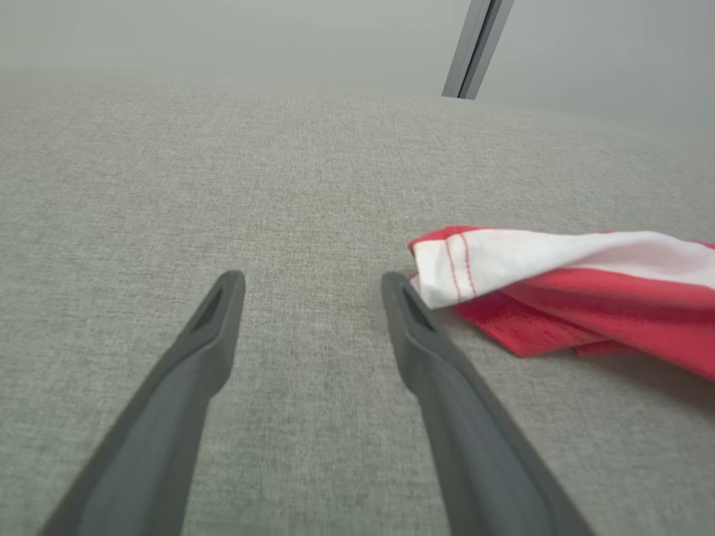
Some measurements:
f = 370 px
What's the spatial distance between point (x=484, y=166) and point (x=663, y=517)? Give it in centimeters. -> 19.3 cm
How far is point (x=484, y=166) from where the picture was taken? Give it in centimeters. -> 24.4 cm
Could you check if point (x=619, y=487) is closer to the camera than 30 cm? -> yep
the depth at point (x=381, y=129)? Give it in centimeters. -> 26.6 cm
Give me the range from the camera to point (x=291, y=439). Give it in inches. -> 4.6 in
